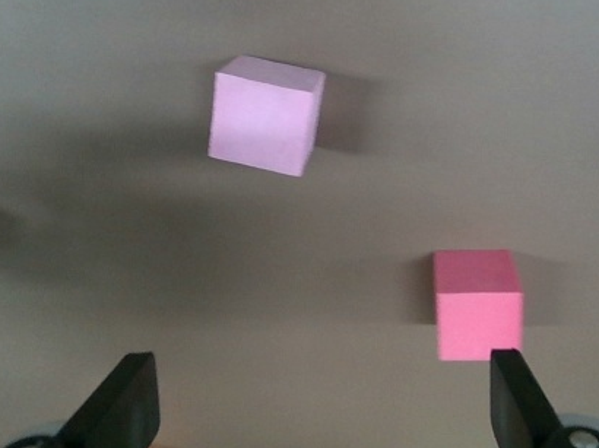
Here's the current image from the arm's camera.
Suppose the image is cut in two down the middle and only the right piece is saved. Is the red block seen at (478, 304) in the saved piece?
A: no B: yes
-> B
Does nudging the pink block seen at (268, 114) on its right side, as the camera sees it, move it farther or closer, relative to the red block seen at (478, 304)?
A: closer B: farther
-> B
